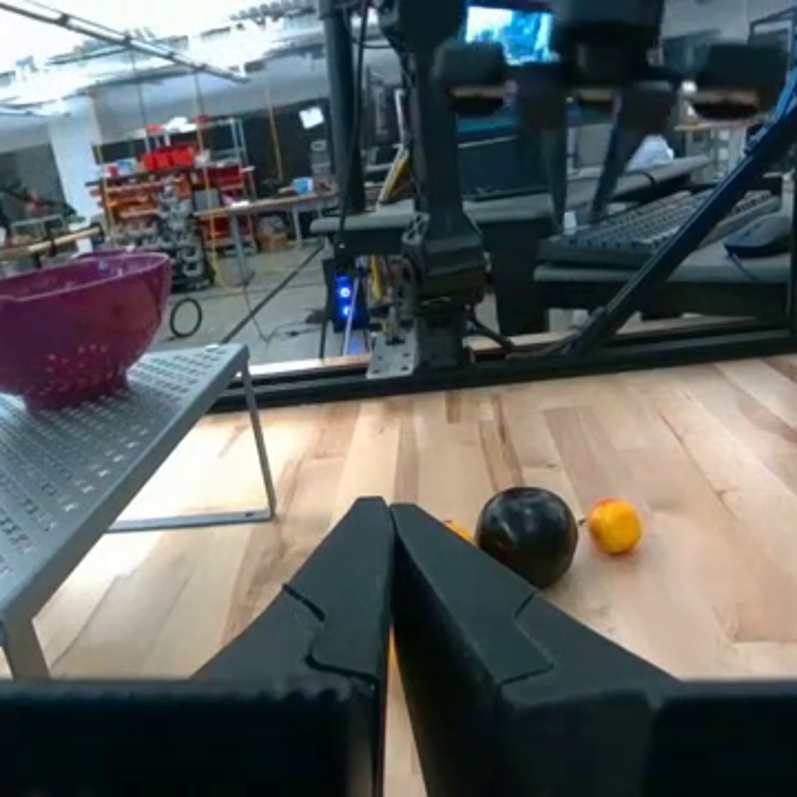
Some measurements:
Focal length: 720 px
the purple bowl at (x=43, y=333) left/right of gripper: left
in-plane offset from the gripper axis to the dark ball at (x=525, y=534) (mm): right 102; down 150
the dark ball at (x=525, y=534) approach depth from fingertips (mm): 257
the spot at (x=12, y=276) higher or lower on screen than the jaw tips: higher
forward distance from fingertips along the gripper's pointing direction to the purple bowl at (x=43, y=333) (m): 0.280
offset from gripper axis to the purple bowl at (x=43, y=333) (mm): left 163; down 40
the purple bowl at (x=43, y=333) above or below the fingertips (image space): above
